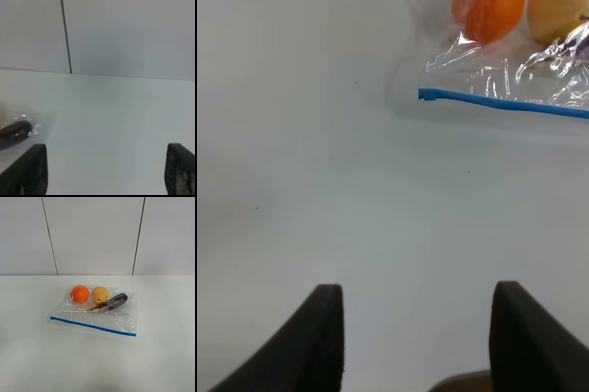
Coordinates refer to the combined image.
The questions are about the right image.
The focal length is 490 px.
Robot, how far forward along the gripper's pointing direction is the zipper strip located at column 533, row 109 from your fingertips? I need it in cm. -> 40.4
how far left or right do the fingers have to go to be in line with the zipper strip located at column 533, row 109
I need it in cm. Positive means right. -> 12.9
